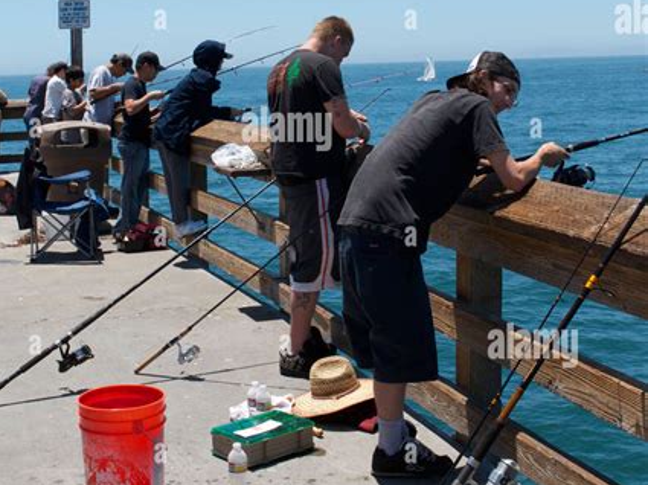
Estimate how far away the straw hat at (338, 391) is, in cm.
507.4
